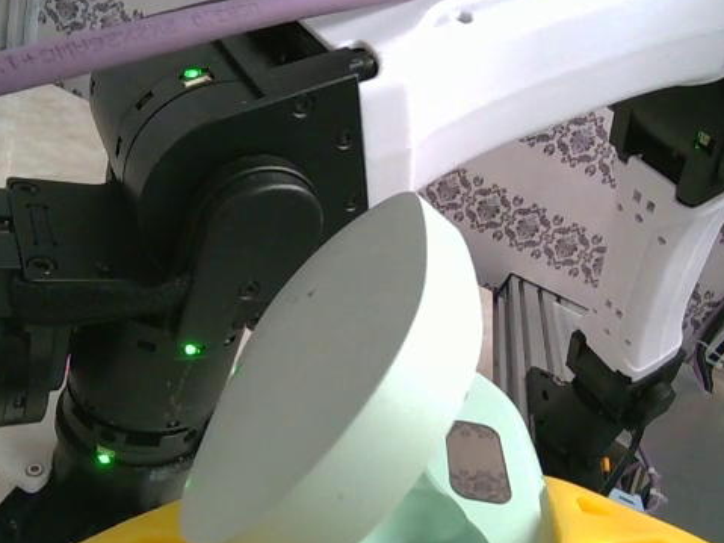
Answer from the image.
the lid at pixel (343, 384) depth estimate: 6.5 cm
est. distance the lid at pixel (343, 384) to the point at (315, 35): 13.2 cm
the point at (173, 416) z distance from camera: 20.8 cm
